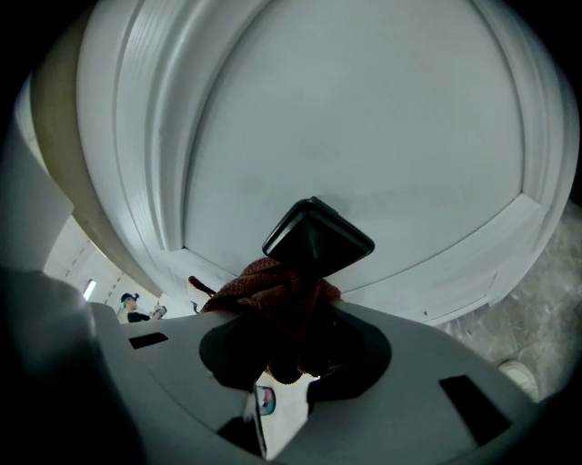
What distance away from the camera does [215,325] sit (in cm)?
6.1
